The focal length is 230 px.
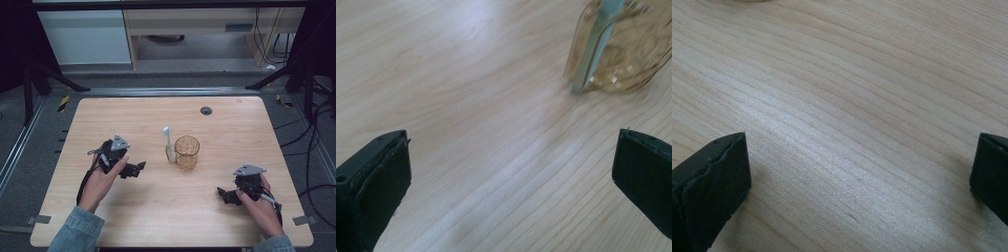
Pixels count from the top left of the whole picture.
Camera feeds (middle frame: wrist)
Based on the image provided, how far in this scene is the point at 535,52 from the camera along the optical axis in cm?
25.0

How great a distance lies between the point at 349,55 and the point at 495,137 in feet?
0.64

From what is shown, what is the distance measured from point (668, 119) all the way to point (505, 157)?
14.8 cm

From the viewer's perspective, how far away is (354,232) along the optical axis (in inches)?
2.26

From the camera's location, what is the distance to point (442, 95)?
21.6cm

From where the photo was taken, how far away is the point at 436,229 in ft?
0.51

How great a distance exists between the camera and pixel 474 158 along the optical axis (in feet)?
0.61

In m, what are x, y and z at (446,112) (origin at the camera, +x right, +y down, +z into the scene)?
(-0.053, -0.012, 0.207)

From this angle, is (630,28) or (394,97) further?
(630,28)

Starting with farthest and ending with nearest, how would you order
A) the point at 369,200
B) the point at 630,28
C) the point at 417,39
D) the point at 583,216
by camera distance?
the point at 417,39
the point at 630,28
the point at 583,216
the point at 369,200

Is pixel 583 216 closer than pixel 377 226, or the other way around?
pixel 377 226

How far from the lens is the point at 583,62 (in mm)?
174

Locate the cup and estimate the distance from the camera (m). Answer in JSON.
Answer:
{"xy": [631, 47], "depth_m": 0.246}

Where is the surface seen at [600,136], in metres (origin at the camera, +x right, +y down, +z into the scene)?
(0.081, 0.008, 0.199)

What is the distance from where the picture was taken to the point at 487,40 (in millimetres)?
258

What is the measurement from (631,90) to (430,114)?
189mm

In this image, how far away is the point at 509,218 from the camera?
16.3 centimetres

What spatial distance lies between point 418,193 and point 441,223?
2.9 centimetres
